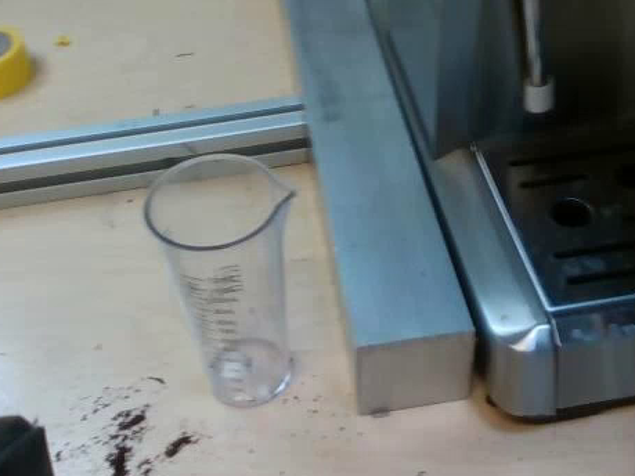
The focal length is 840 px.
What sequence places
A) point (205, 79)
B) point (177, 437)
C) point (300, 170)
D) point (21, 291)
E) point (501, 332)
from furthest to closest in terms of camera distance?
1. point (205, 79)
2. point (300, 170)
3. point (21, 291)
4. point (177, 437)
5. point (501, 332)

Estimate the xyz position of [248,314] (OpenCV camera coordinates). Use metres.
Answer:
(-0.028, 0.031, 0.341)

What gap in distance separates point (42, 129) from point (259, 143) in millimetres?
156

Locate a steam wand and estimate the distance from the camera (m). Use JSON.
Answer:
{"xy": [536, 28], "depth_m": 0.376}

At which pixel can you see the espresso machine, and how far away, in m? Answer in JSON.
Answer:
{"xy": [590, 139], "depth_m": 0.420}

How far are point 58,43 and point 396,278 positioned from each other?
0.378 meters

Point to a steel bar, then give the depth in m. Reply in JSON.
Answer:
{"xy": [368, 180], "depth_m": 0.422}

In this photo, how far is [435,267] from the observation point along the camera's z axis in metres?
0.377

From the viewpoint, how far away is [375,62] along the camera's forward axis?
0.493 meters

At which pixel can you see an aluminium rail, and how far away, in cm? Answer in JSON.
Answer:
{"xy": [78, 152], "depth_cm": 50.1}

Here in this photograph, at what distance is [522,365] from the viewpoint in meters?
0.347

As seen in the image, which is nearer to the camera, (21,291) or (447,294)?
(447,294)

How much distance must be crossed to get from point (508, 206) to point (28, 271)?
26.2cm

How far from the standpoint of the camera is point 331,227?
40.2 cm

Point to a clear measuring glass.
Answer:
[224,277]

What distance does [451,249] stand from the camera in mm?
391

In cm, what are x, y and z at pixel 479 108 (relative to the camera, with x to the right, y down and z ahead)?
(7.9, -6.3, 41.2)

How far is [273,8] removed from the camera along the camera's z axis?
0.645 metres

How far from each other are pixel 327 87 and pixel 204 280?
196mm

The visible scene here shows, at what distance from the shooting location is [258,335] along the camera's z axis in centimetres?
35.5

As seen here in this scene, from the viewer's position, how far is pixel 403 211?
40.5cm

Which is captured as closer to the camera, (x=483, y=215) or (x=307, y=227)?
(x=483, y=215)
